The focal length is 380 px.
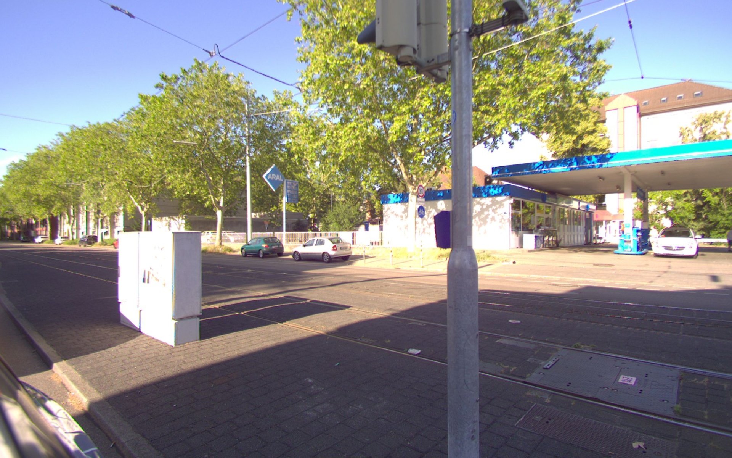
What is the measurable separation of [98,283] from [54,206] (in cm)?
7181

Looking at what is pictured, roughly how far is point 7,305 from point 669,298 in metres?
13.9

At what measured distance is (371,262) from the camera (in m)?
20.8

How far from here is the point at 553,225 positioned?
97.3 feet

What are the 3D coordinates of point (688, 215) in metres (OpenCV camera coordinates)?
(33.56, -1.24, 38.91)

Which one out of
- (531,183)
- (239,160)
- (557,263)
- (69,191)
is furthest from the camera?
(69,191)

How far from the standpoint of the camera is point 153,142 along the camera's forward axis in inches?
1115

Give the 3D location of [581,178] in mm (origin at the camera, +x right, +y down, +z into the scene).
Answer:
(14014, -2995, 24048)

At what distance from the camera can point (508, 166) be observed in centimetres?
2258

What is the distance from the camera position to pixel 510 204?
22922 millimetres

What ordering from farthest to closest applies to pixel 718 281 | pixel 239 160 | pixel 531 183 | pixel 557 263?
pixel 239 160 > pixel 531 183 > pixel 557 263 > pixel 718 281

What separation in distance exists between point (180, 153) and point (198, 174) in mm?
4193

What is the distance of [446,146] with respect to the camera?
20.3 metres

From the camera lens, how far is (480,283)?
10.8 metres

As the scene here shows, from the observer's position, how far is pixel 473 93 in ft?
6.35

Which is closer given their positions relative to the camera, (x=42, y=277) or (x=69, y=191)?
(x=42, y=277)

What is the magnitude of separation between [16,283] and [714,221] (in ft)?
192

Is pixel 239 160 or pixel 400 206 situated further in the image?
pixel 239 160

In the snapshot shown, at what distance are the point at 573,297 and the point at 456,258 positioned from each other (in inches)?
451

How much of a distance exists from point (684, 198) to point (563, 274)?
3666 cm

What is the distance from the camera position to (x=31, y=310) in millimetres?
7221

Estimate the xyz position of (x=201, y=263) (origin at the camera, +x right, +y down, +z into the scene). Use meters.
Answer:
(-2.05, 0.45, 4.92)

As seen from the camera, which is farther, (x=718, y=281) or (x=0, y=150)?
(x=0, y=150)
